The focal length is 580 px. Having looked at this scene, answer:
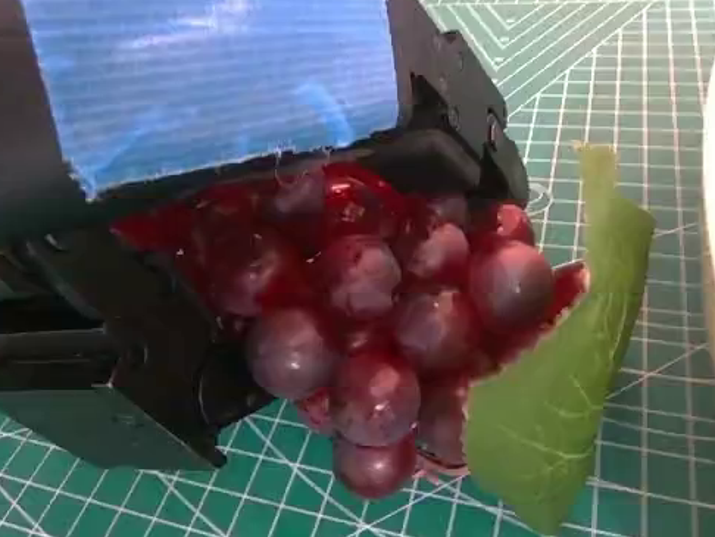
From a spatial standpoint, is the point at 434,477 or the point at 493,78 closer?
the point at 434,477

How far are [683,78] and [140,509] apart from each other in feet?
0.746

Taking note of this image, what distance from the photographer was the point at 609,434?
12.3 cm

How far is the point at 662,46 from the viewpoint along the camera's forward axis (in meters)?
0.227

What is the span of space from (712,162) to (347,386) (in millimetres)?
73

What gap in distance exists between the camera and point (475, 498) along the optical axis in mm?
121

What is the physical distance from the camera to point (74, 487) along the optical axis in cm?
14.6

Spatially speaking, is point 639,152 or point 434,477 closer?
point 434,477

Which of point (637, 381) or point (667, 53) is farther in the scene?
point (667, 53)

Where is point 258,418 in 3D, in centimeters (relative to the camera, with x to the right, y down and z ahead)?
(-2.4, 3.7, 14.7)

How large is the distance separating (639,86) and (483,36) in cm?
8.0

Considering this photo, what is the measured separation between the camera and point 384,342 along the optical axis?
0.107 meters

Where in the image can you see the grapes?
(375, 311)

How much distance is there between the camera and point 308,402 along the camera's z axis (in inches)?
4.16

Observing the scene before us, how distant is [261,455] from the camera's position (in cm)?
14.0

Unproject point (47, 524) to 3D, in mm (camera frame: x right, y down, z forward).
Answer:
(-72, 59, 141)

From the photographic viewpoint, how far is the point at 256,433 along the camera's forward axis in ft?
0.474

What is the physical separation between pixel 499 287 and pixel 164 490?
93 millimetres
